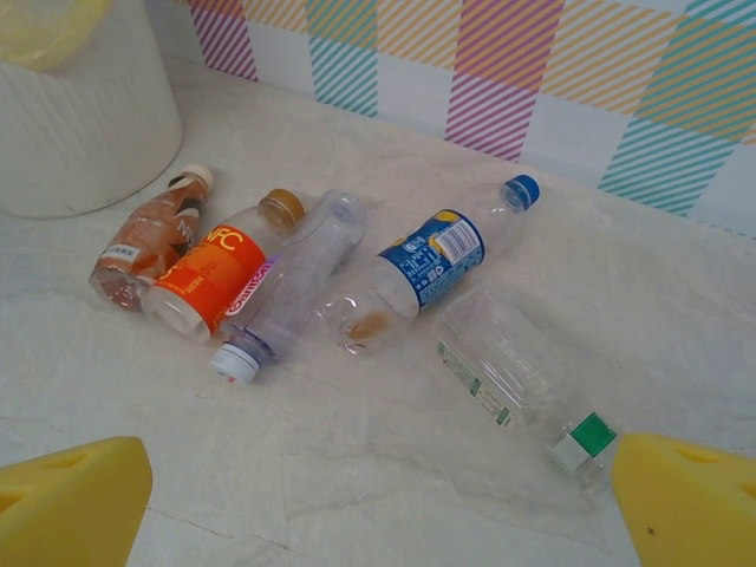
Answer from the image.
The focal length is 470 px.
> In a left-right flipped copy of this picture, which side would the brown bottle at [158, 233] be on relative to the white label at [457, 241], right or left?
right
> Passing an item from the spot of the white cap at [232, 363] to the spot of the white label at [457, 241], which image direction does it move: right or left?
right
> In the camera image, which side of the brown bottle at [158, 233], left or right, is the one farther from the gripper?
left
